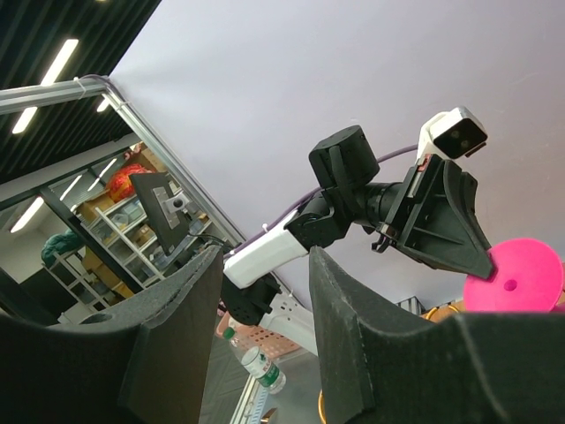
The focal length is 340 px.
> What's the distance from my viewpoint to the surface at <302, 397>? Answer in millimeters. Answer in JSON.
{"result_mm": 864}
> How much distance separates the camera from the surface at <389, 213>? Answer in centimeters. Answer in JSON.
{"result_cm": 35.0}
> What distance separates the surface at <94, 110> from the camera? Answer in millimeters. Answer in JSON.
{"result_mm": 3786}
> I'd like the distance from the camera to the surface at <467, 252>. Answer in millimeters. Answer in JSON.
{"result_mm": 291}
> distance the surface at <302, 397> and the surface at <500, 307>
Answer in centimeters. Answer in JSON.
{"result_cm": 74.3}
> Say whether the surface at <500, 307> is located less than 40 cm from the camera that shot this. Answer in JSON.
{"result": true}
